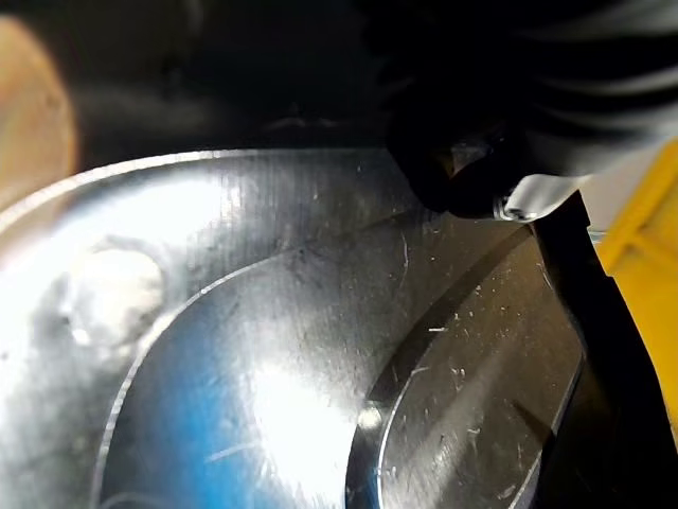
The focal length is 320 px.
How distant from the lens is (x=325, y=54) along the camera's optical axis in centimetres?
6.9

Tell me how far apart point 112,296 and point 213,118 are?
47 millimetres

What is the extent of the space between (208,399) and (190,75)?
0.259ft

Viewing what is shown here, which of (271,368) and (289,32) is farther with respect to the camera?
(271,368)

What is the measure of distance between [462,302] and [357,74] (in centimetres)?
8.4

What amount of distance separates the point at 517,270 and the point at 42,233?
0.461ft

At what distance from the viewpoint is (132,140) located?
0.074 m

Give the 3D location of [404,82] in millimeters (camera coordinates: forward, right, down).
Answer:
(77, 13, -44)

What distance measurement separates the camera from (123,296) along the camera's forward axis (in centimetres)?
7.3

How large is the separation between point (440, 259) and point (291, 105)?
0.074 m

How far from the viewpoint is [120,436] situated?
85mm

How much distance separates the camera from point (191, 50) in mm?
63

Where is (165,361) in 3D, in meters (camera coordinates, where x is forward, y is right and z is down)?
(0.077, -0.044, 0.023)

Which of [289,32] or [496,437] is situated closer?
[289,32]

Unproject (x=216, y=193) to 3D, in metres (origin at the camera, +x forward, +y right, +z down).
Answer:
(0.089, -0.037, -0.020)

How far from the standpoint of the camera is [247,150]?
9.3 cm

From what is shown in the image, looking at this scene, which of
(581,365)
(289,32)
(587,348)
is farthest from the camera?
(581,365)

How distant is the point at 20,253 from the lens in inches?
2.40

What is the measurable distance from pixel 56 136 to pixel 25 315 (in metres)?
0.039

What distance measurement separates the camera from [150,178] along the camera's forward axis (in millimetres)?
81

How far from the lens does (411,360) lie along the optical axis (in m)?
0.113

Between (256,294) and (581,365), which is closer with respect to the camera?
(256,294)

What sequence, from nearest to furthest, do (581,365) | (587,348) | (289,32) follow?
(289,32) → (587,348) → (581,365)
